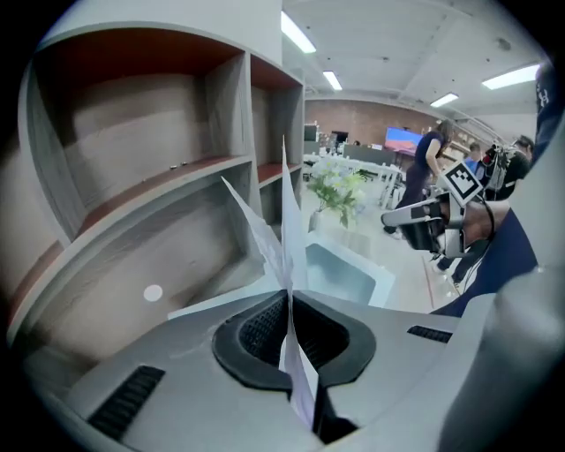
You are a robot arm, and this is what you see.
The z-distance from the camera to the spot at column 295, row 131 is 40.5 centimeters.
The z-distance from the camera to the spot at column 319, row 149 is 216.4 centimeters.
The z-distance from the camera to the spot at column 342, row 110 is 330.4 centimeters.
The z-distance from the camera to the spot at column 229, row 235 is 42.2 centimeters.
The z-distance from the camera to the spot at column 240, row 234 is 42.6 centimeters.
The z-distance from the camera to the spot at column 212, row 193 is 32.4 centimeters.
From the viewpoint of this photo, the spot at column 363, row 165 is 191.0 centimeters away.
